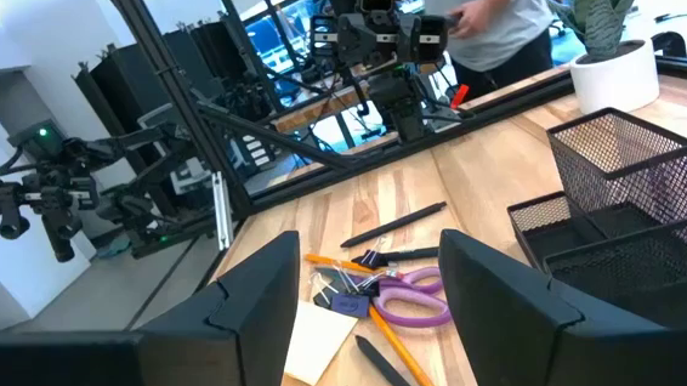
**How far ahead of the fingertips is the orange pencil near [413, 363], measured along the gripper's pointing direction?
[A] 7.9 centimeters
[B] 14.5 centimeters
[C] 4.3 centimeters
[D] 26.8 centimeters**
[B] 14.5 centimeters

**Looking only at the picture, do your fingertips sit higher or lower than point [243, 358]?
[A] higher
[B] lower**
[A] higher

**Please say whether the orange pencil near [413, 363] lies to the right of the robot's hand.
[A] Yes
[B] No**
[A] Yes

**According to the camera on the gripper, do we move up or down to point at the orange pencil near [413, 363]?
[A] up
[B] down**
[B] down

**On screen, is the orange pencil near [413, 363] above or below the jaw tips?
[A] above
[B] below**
[B] below

